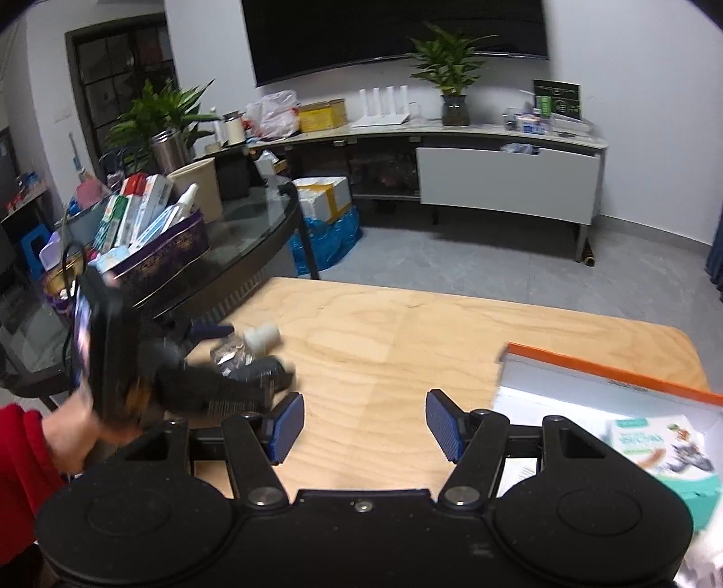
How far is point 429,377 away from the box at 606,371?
6.0 inches
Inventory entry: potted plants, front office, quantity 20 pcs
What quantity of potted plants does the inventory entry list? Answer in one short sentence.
The entry lists 20 pcs of potted plants.
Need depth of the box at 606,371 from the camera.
8.1 inches
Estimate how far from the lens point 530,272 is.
41.2 inches
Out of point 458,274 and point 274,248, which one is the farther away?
point 458,274
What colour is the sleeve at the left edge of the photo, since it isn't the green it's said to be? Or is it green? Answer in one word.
Red
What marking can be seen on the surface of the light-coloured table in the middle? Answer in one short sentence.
The tabletop has a natural wood grain pattern.
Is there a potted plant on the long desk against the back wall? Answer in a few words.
Yes, there is one.
